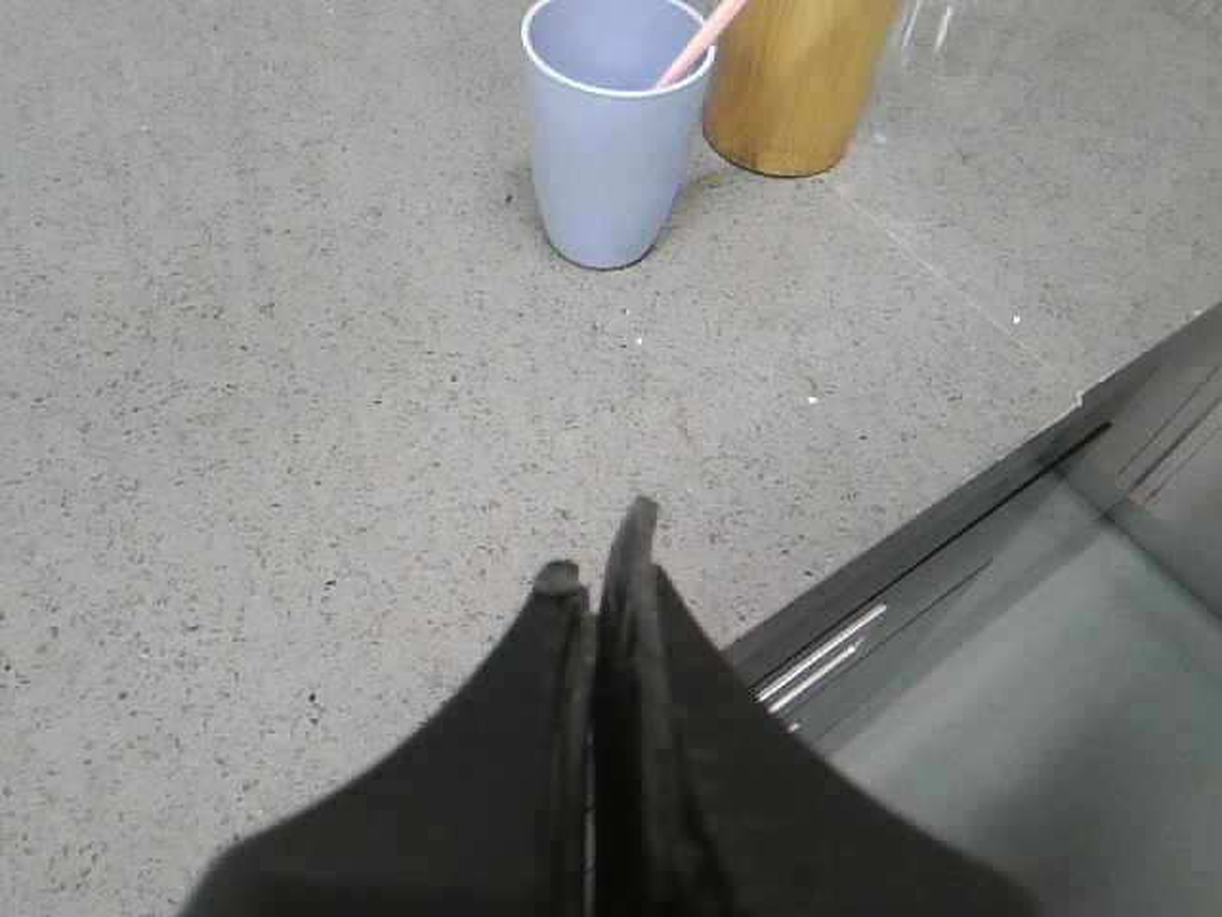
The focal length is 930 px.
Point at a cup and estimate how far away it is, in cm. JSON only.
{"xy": [613, 134], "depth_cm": 36.9}
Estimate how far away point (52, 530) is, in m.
0.345
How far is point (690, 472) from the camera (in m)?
0.382
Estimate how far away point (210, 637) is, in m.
0.326
